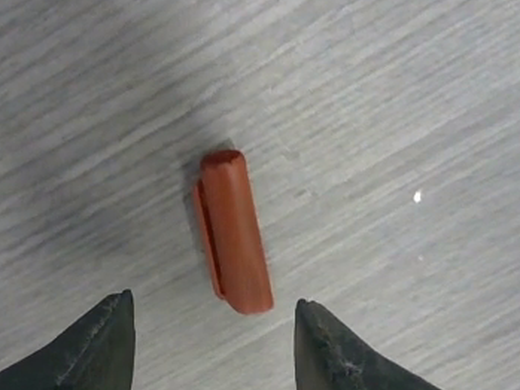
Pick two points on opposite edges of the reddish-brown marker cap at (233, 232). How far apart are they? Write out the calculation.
Real span: about 1.4 cm
Endpoints: (202, 239), (258, 228)
Span in pixels = sqrt((258 - 202)^2 + (239 - 228)^2) = 57 px
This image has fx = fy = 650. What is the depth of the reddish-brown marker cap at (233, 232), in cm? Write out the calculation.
Distance from the camera = focal length * real span / span in pixels = 650 * 1.4 / 57 = 16.0 cm
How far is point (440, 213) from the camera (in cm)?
17.4
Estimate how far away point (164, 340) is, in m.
0.178
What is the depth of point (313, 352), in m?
0.116
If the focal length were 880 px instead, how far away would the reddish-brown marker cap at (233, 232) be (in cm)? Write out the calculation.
Distance from the camera = focal length * real span / span in pixels = 880 * 1.4 / 57 = 21.6 cm
